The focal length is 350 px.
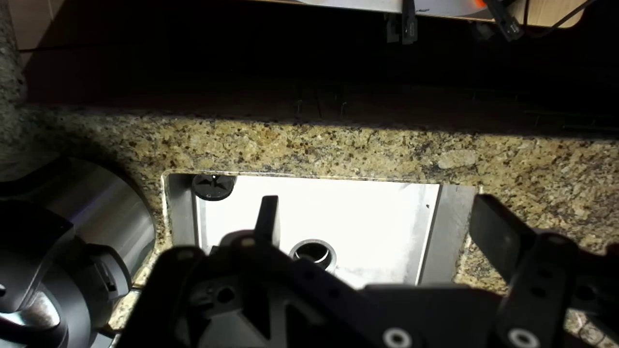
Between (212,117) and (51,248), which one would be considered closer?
(51,248)

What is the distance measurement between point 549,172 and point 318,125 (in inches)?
15.13

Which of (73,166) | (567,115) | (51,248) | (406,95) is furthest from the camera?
(406,95)

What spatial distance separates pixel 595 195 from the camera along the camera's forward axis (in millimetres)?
597

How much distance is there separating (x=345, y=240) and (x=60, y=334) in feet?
1.819

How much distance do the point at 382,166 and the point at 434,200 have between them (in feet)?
0.887

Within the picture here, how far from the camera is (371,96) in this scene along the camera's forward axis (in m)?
0.788

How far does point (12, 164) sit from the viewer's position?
431 mm

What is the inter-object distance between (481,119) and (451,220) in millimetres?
205

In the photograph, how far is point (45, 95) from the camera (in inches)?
21.48

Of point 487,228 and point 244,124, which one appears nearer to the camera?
point 487,228

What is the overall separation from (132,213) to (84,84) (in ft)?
1.030

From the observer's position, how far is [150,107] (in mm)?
554

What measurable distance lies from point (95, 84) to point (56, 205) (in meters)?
0.376

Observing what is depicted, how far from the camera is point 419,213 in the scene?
78.8 cm

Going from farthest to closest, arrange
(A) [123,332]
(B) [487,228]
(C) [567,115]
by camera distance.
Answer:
1. (C) [567,115]
2. (B) [487,228]
3. (A) [123,332]

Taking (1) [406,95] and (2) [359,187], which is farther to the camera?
(1) [406,95]

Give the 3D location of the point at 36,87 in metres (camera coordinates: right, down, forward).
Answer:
(-0.419, -0.132, 0.540)

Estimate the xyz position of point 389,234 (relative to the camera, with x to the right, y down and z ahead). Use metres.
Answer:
(0.175, 0.135, 0.806)

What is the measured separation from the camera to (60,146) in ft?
1.745

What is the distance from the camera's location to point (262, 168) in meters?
0.566

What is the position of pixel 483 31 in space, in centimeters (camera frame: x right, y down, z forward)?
(29.7, -24.8, 61.5)

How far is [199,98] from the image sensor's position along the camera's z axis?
2.101ft
